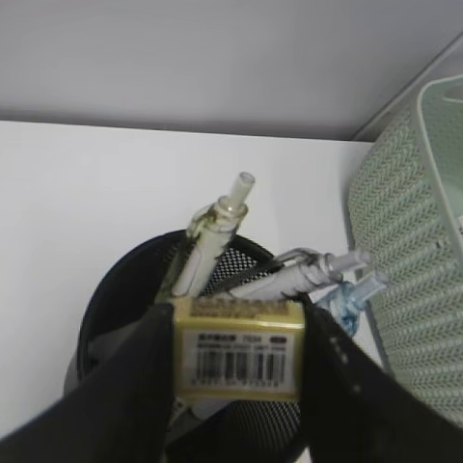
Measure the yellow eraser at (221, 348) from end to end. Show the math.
True size ~ 3.0 cm
Edges: (174, 347), (302, 350)
Size in pixels = sqrt((302 - 174)**2 + (350 - 347)**2) = 128 px
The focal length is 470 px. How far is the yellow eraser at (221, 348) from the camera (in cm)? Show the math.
Distance = focal length * true size / size in pixels = 470 * 3.0 / 128 = 11.0 cm
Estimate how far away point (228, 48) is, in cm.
25.4
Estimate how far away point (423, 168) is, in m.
0.241
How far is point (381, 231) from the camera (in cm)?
27.5
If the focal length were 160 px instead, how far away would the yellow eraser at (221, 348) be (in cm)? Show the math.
Distance = focal length * true size / size in pixels = 160 * 3.0 / 128 = 3.8 cm
